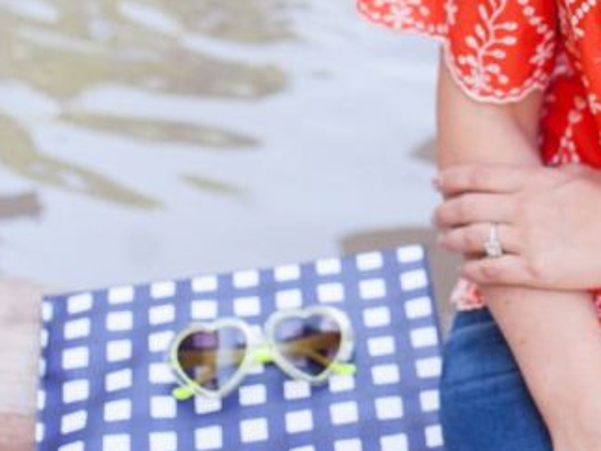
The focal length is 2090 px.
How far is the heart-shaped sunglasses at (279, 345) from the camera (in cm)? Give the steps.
Endpoints: (170, 368), (353, 338)
Real size ≈ 19.1 cm
Apparent size = sqrt((353 - 170)^2 + (368 - 338)^2) = 185 px
Distance = focal length * real size / apparent size = 2090 * 19.1 / 185 = 215.8 cm
